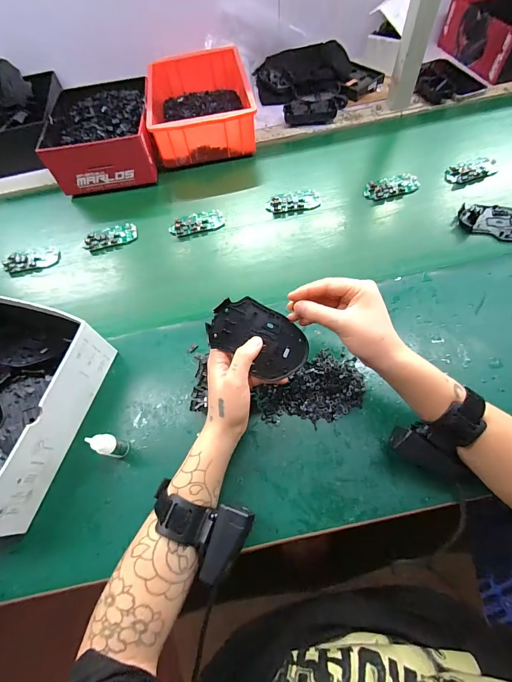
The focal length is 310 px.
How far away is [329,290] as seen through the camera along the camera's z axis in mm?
338

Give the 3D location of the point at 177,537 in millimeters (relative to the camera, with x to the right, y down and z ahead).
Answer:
(-75, 189, 301)

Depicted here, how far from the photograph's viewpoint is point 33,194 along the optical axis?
0.689m

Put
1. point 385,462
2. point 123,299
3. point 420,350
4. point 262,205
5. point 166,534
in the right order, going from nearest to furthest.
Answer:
point 166,534 < point 385,462 < point 420,350 < point 123,299 < point 262,205

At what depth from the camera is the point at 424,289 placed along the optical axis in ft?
1.534

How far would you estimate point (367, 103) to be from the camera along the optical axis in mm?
700

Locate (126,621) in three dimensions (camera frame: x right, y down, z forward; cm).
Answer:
(-11.1, 24.2, 27.1)

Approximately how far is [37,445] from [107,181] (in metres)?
0.502

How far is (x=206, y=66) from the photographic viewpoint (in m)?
0.726

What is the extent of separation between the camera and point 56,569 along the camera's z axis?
34.9 centimetres

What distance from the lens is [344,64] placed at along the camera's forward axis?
2.390 ft

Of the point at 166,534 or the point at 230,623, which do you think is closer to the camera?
the point at 166,534

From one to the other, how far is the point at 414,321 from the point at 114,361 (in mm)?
431

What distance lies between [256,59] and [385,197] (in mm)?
519

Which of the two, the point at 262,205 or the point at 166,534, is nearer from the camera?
the point at 166,534

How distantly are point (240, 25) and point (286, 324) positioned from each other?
79.4cm

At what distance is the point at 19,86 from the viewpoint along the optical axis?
0.678m

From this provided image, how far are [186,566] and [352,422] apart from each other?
23.8 cm

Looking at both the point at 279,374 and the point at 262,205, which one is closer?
the point at 279,374

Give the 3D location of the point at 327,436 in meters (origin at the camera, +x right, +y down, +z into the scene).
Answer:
(0.087, 0.117, 0.386)

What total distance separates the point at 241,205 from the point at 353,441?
1.480 feet

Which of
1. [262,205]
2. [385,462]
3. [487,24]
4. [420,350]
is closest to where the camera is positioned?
[385,462]

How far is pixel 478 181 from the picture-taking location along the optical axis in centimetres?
57.3
